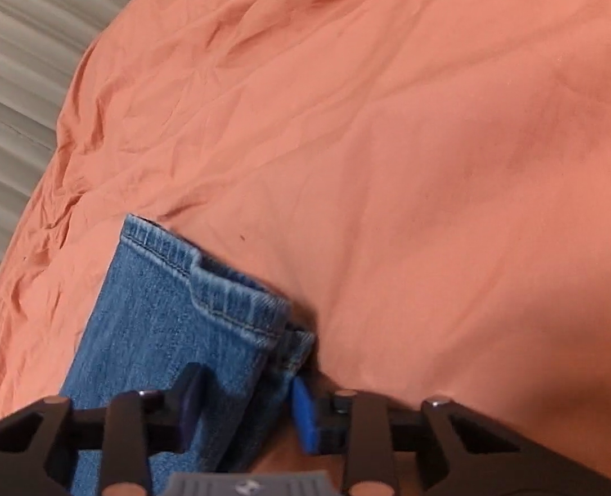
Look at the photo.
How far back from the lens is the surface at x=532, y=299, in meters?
0.093 m
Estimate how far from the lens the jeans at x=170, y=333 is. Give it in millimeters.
155 mm
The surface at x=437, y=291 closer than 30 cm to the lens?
yes
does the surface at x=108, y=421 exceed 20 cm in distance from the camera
no
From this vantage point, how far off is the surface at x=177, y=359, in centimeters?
14.6 cm
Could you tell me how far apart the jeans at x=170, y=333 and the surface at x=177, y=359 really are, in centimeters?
1.3 cm
